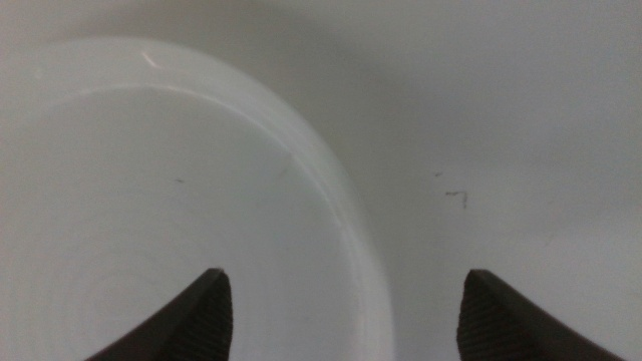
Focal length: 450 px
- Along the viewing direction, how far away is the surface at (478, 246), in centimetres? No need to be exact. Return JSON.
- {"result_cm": 14}
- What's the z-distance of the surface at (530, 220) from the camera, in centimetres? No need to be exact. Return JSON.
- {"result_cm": 14}
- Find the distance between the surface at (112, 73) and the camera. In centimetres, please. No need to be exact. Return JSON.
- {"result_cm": 16}
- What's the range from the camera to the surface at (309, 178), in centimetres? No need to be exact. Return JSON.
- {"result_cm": 15}
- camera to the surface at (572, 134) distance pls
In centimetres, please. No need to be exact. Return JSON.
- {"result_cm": 14}
